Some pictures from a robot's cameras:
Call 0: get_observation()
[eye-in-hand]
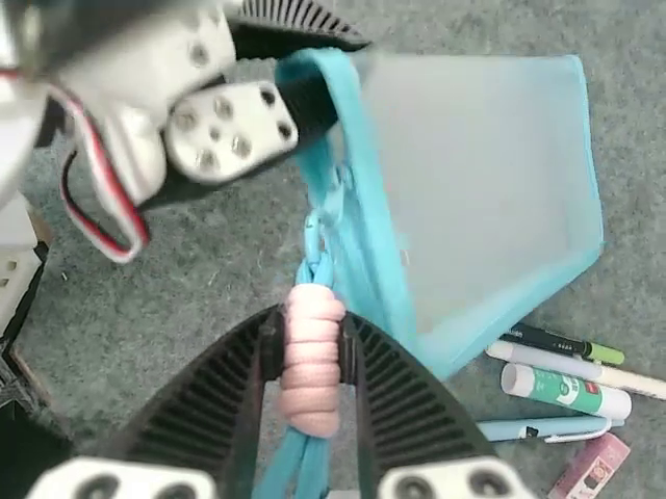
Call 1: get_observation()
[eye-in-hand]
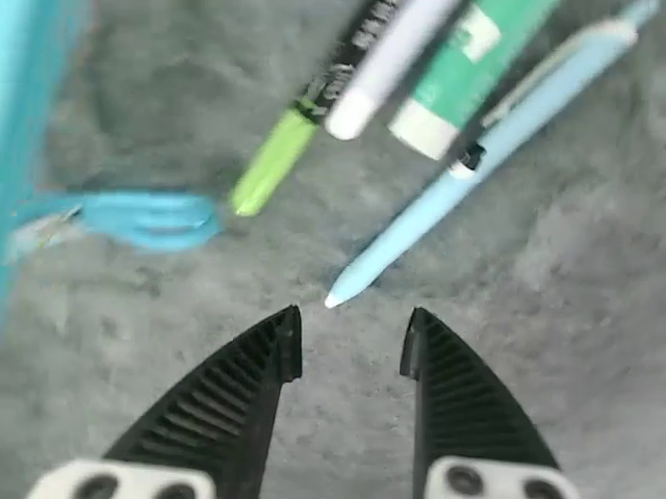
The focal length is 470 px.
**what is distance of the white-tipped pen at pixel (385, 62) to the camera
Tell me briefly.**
16 centimeters.

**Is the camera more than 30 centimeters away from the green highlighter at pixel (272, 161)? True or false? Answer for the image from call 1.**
false

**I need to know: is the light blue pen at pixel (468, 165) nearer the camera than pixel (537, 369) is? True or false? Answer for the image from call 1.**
true

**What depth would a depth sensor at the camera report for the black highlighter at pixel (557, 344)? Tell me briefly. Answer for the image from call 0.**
The camera is 31 centimeters from the black highlighter at pixel (557, 344).

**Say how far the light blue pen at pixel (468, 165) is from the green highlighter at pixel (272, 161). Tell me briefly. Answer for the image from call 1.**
They're about 7 centimeters apart.

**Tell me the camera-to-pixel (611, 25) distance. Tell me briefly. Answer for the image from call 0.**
About 31 centimeters from the camera.

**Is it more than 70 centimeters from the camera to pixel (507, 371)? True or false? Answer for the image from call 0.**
false

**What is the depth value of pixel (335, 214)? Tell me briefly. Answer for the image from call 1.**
I'd say 18 centimeters.

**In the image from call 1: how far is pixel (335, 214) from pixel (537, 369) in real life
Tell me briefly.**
Roughly 11 centimeters in a straight line.

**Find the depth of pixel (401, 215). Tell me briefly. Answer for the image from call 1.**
It's roughly 18 centimeters from the lens.

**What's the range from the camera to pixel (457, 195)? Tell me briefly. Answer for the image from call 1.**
Estimated at 17 centimeters.

